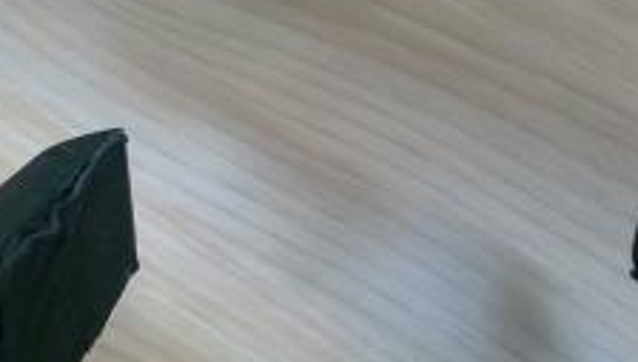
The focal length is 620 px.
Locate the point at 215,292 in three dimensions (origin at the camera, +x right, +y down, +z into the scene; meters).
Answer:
(-0.022, 0.023, 0.134)

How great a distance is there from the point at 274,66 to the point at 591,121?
77mm

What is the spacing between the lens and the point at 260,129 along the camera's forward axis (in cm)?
14.7

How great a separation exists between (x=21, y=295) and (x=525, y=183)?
107mm

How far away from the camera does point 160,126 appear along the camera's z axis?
148 mm

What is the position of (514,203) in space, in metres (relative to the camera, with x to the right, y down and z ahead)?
(0.044, 0.005, 0.138)

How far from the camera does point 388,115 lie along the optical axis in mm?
147

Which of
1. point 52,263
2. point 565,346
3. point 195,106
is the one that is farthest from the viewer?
point 195,106

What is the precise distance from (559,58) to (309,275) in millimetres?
81

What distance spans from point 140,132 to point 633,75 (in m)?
0.120

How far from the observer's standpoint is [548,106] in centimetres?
14.6

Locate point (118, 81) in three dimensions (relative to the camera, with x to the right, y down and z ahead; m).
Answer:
(-0.050, -0.025, 0.152)

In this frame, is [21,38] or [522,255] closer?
[522,255]

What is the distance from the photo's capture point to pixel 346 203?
140 millimetres

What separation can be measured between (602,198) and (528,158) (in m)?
0.018

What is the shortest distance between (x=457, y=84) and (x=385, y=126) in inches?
0.84

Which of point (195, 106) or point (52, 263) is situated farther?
point (195, 106)

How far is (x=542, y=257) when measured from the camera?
0.134 metres

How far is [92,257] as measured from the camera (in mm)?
84

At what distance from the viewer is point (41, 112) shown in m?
0.150

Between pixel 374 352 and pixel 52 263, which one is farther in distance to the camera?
pixel 374 352

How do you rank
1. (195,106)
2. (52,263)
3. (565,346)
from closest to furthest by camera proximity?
(52,263) → (565,346) → (195,106)

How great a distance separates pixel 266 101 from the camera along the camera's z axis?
0.149 m
